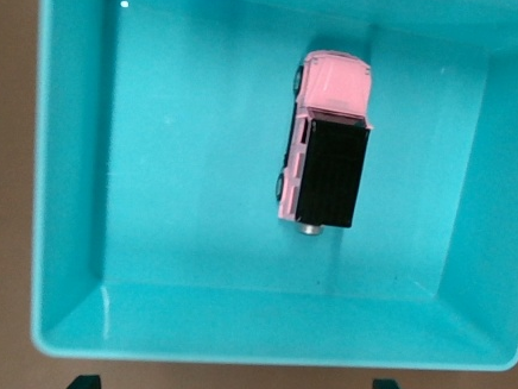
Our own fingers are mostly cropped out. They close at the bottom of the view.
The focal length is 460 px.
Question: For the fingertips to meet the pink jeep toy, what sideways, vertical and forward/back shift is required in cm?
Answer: right by 5 / up by 10 / forward by 17

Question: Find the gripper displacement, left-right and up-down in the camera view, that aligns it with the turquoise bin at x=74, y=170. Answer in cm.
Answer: left by 11 / up by 8

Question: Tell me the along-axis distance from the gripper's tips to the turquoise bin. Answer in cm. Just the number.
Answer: 14

